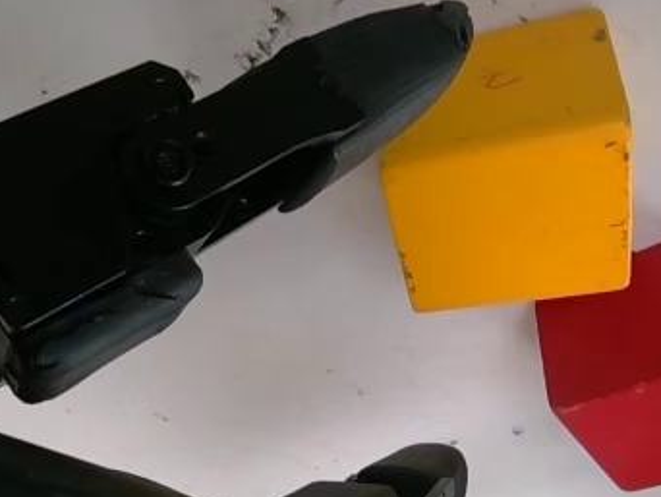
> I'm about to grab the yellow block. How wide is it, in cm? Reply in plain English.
Somewhere near 4.8 cm.
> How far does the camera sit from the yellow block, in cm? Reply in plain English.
15.2 cm.
